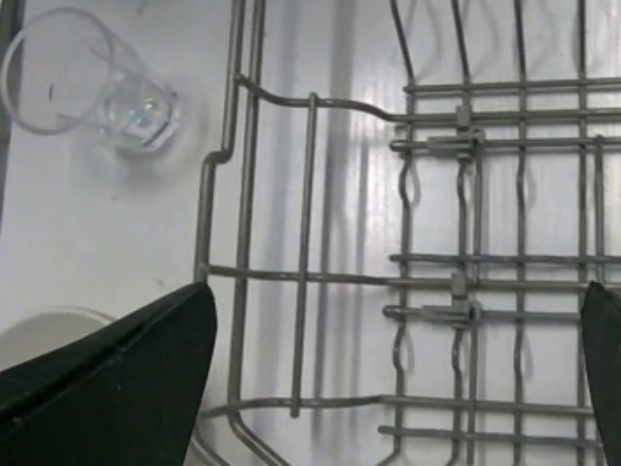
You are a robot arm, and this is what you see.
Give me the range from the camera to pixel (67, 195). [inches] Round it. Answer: 17 inches
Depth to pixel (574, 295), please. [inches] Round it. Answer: 12 inches
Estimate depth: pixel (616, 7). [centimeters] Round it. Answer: 32 centimeters
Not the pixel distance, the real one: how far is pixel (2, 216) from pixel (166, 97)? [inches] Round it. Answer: 5 inches
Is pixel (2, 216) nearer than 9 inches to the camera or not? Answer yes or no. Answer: No
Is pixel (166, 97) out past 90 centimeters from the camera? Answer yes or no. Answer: No
